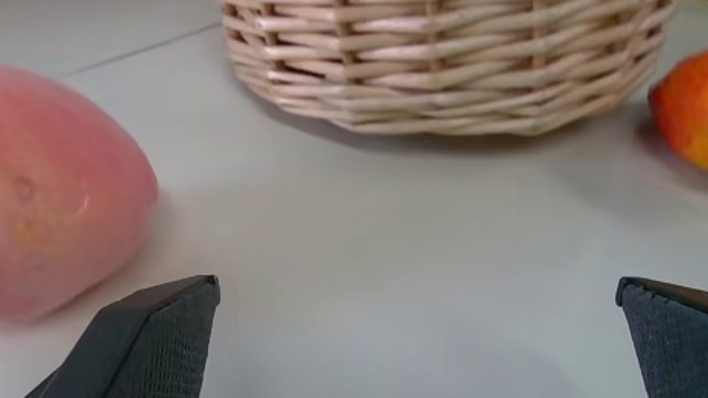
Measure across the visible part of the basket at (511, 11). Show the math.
Physical span ~ 17.2 cm
Endpoints: (224, 11), (672, 11)
Span in the image = 672 - 224 = 448 px
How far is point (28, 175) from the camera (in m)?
0.141
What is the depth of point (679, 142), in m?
0.214
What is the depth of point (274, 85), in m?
0.233
